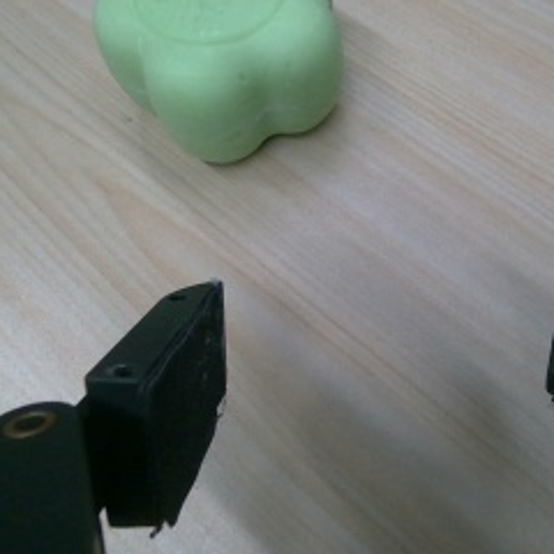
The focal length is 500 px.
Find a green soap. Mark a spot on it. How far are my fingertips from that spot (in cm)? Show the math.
Where the fingertips would meet: pixel (377, 315), depth ≈ 11.2 cm
Green soap: pixel (229, 63), depth ≈ 11.7 cm
Ahead = object depth − fingertip depth = 11.7 − 11.2 = 0.5 cm
Right of the fingertips ≈ -3.4 cm
Down from the fingertips ≈ -5.9 cm
Total distance = √(ahead² + right² + down²) = √(0.5² + (-3.4)² + (-5.9)²) = 6.8 cm
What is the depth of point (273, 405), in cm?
12.6
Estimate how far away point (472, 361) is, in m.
0.128
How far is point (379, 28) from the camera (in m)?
0.162
